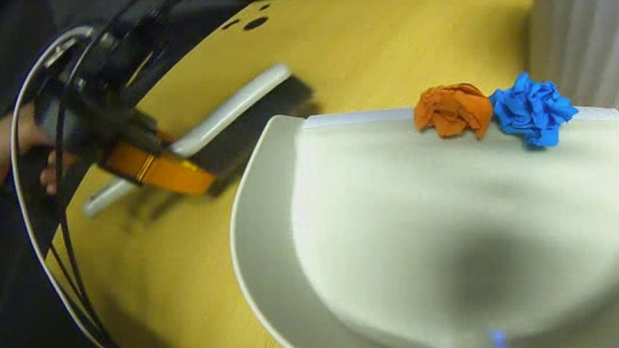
Determine the distance from the dustpan @ (472,257) to the orange paper ball @ (453,109). Answer in a sentence.
They're about 3.2 in apart.
how far apart the spot at pixel (258,329) and the spot at pixel (593,234)
Tell me briefly.
Looks like 9.0 in.
i need the depth for the dustpan @ (472,257)
Answer in a sentence.
I'd estimate 5.7 in.
does the spot at pixel (258,329) sit further than 5 in away from the lens
Reply YES or NO.
YES
Of the orange paper ball @ (453,109) and the spot at pixel (593,234), which sits deeper in the scene? Tell me briefly.
The orange paper ball @ (453,109), I'd say.
